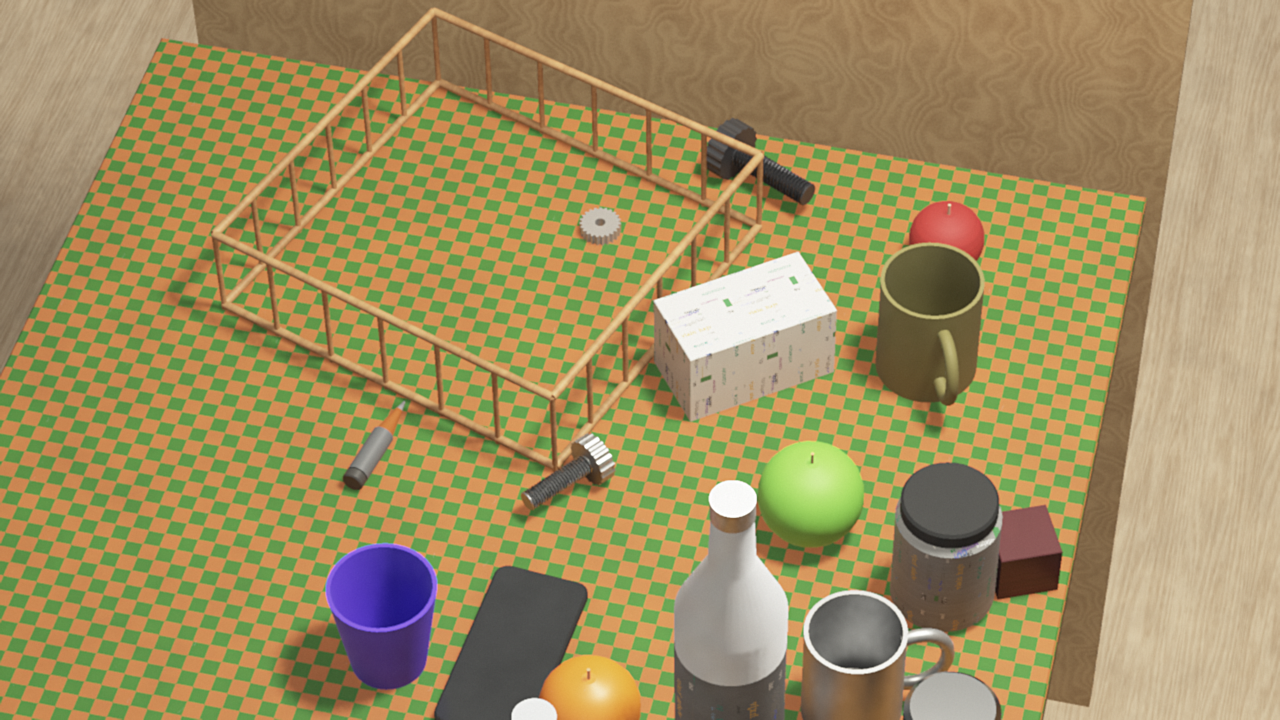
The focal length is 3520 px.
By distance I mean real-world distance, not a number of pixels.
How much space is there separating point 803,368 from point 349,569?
1.356 feet

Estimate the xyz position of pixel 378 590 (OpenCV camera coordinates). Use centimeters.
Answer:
(-18.9, 16.6, 253.7)

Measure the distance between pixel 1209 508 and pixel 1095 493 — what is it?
1.478 feet

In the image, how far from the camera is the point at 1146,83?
9.491 feet

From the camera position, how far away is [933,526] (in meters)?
2.482

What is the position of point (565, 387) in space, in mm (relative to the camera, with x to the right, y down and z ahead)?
(-55, 20, 2609)

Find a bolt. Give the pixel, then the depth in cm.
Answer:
(736, 161), 284.7 cm

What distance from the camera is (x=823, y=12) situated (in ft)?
9.580

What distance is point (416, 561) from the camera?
250.8 centimetres

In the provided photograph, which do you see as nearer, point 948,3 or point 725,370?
point 725,370

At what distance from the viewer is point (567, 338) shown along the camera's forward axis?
2755 millimetres

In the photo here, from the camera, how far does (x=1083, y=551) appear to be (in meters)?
3.357

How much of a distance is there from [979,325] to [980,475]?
19.9 centimetres

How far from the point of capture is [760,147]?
2892mm

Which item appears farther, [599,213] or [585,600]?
[599,213]

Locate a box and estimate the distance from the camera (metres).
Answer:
(744, 336), 2.658 metres

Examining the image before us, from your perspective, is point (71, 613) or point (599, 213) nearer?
point (71, 613)

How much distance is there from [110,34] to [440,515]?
5.622ft

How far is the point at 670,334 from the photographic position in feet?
8.760
